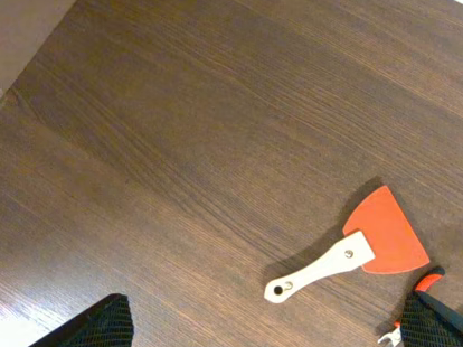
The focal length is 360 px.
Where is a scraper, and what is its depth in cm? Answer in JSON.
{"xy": [381, 245], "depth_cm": 41.4}
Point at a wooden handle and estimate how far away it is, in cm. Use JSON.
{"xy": [349, 254], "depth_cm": 41.4}
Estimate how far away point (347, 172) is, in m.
0.44
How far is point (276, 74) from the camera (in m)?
0.47
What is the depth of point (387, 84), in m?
0.46
